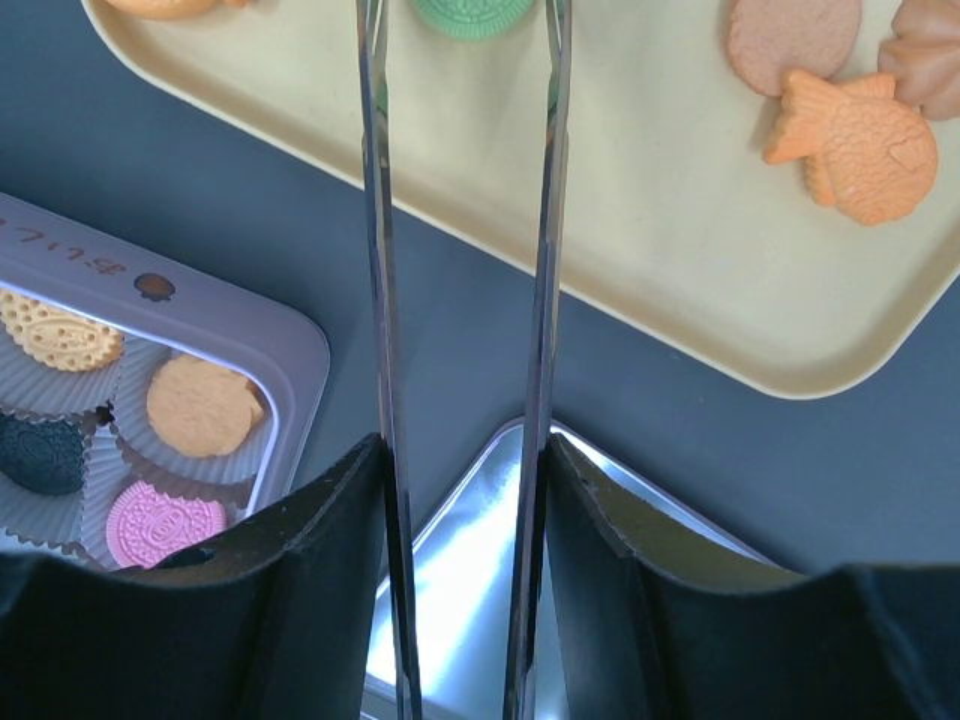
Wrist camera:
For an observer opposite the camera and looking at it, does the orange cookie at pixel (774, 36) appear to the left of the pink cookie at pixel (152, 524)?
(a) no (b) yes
(b)
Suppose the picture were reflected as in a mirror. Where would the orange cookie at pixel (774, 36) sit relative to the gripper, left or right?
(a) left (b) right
(a)
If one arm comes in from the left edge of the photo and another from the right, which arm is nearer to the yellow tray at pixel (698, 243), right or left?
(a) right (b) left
(a)
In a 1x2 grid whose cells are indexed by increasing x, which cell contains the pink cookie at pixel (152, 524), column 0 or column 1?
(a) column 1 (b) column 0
(b)
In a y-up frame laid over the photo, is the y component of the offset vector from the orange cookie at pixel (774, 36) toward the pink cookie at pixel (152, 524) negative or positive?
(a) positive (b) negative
(b)
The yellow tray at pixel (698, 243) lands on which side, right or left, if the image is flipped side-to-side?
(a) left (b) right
(a)
